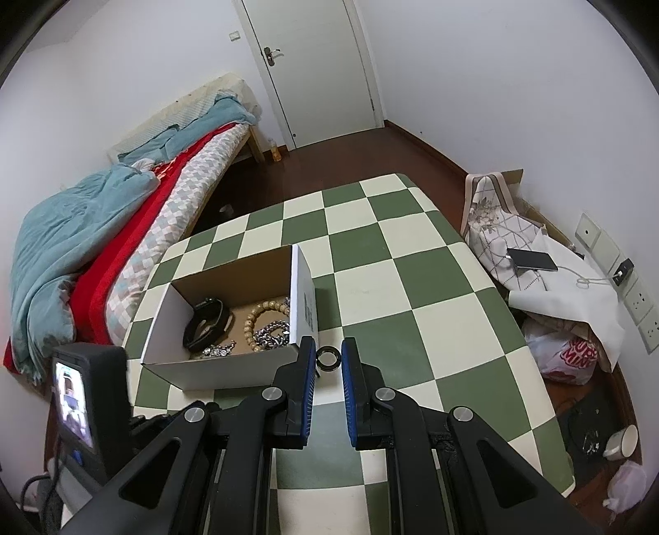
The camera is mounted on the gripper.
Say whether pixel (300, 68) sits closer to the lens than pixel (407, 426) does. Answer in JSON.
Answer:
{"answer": false}
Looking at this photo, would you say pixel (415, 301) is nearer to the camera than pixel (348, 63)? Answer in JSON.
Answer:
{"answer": true}
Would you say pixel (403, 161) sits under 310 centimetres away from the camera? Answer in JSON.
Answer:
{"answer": true}
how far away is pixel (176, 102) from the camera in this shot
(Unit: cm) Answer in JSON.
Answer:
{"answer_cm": 154}
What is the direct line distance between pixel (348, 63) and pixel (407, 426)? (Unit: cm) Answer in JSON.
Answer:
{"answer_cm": 244}
